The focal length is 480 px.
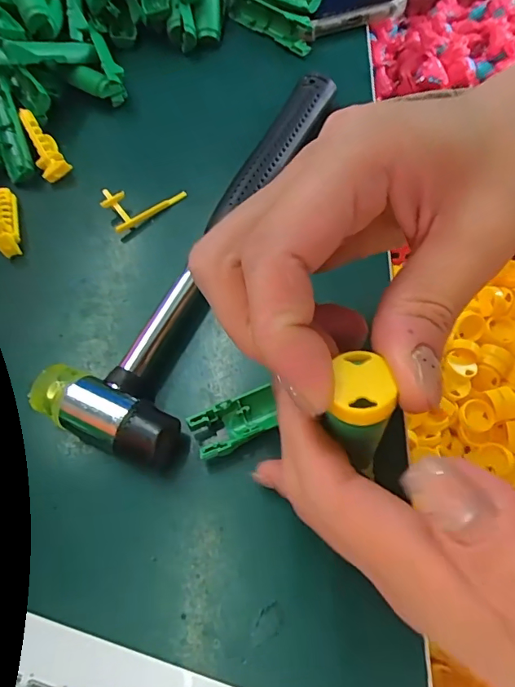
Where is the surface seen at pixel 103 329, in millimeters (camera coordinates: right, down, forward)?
(-75, -7, 231)

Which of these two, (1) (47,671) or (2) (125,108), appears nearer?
(1) (47,671)

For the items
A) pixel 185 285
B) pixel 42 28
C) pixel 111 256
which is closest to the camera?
pixel 185 285

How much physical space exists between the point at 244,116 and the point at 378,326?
237 millimetres

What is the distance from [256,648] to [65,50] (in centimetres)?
33.8

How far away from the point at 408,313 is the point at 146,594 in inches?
5.57

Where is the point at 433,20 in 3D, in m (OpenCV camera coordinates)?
(0.376, -0.687, 1.013)

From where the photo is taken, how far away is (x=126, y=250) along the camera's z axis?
0.828 feet

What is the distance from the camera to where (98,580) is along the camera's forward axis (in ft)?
0.598

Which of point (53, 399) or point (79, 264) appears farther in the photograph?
point (79, 264)

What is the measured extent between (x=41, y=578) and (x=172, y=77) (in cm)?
29.7

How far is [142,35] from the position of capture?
0.328m

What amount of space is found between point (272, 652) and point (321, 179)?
160mm

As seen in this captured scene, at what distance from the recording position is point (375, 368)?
0.409 feet

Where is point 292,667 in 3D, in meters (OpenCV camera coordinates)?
(0.012, 0.114, 0.168)

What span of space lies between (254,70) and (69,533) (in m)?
0.297

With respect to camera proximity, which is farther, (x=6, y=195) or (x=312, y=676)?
(x=6, y=195)

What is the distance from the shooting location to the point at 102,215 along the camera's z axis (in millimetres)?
268

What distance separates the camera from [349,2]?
1.993ft

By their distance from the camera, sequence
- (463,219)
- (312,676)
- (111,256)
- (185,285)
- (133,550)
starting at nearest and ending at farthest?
(463,219), (312,676), (133,550), (185,285), (111,256)

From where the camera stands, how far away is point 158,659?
0.551 ft

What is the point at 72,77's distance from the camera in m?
0.304

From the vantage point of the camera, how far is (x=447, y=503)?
105mm
